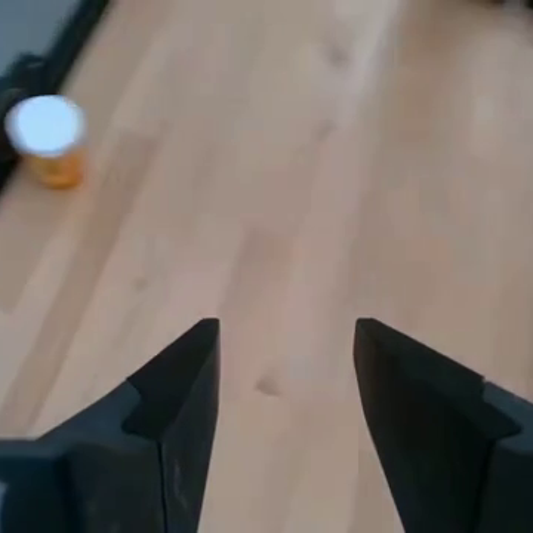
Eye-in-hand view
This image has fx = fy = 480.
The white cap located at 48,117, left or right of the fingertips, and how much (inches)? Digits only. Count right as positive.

-5.6

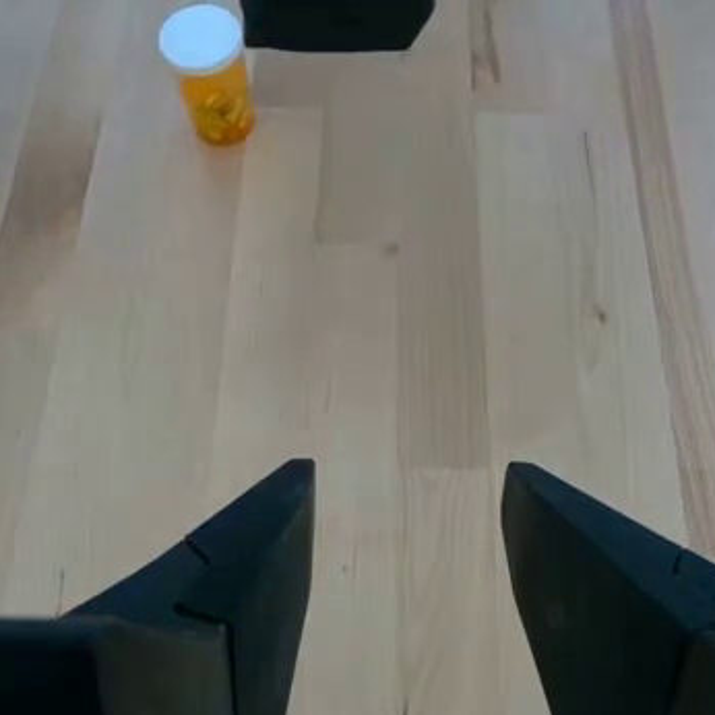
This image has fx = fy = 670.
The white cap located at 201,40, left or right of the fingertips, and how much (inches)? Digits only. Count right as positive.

-3.6

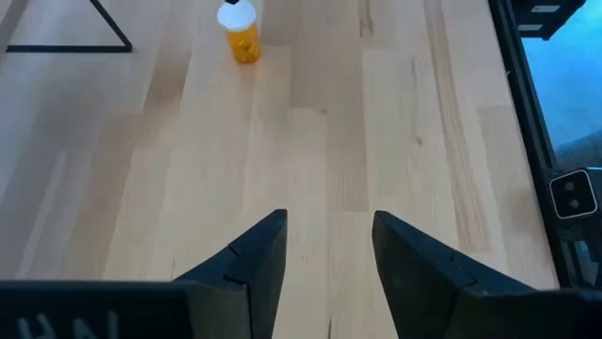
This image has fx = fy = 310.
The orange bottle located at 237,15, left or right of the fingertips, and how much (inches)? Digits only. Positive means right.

-3.5

